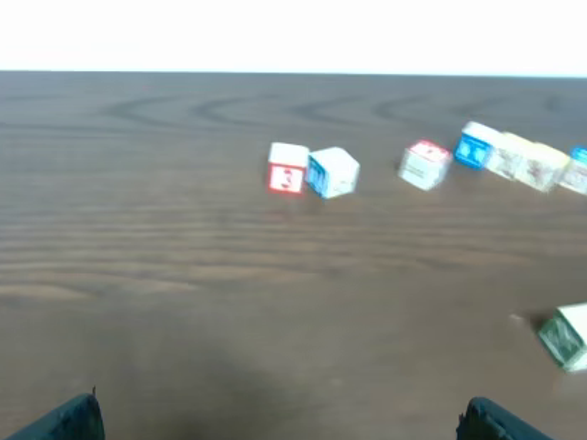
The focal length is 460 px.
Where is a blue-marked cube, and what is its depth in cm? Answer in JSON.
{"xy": [476, 144], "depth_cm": 44.6}
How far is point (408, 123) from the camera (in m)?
0.515
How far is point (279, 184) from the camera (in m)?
0.395
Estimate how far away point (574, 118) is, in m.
0.564
